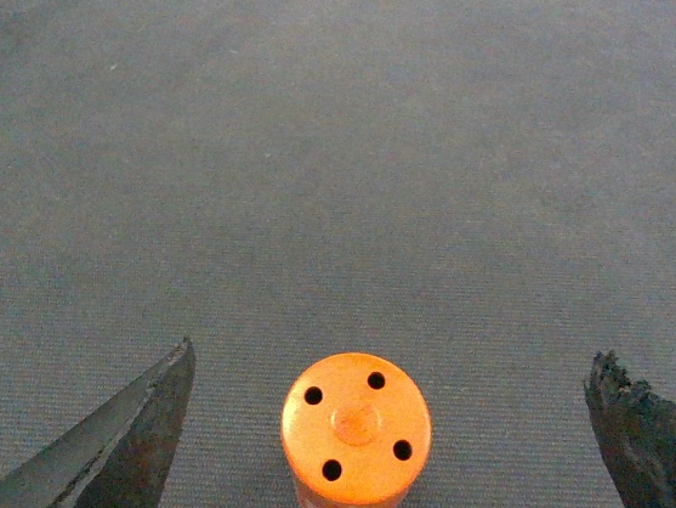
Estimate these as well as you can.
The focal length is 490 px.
[request] Which object lies further away from the lens, the surface at x=169, y=231 or the surface at x=626, y=9?
(1) the surface at x=169, y=231
(2) the surface at x=626, y=9
[reply] 2
[request] does the surface at x=530, y=309 sit further than 0.5 m away from the lens
(1) No
(2) Yes
[reply] 1
[request] Which is closer: the surface at x=126, y=128, the surface at x=237, y=387?
(1) the surface at x=237, y=387
(2) the surface at x=126, y=128
[reply] 1
